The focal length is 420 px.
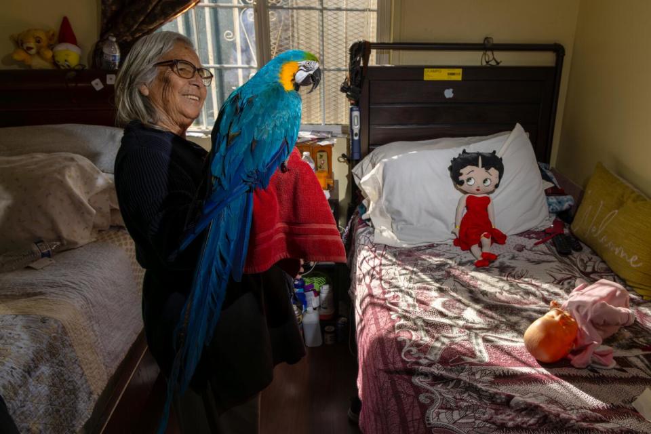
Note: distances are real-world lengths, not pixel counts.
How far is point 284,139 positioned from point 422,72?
181 cm

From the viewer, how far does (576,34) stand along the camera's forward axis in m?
2.33

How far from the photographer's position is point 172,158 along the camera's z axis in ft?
2.60

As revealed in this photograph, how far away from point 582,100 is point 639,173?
626 millimetres

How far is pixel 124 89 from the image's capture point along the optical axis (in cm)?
82

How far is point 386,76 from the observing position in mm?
2326

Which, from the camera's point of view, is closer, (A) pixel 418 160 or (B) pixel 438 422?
(B) pixel 438 422

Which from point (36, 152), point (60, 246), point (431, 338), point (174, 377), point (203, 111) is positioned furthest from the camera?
point (203, 111)

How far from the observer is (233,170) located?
0.68 metres

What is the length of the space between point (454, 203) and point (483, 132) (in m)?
0.70

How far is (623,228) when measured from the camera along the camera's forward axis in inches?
63.7

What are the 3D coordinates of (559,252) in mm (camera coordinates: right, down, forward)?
(974, 148, 1757)

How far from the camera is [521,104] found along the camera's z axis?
237cm

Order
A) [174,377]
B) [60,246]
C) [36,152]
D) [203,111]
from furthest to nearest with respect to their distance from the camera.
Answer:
[203,111] > [36,152] > [60,246] > [174,377]

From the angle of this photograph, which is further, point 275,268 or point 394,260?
point 394,260

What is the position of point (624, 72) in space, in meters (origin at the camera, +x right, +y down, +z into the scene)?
(1.37, -0.66, 1.94)

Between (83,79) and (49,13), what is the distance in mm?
393

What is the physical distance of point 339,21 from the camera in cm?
246

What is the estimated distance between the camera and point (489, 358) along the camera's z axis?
115 cm

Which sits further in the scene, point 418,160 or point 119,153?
point 418,160

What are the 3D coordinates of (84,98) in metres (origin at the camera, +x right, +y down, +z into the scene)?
(-1.39, -0.68, 2.44)

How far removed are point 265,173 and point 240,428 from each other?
0.74 m

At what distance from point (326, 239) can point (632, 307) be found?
1.22 meters
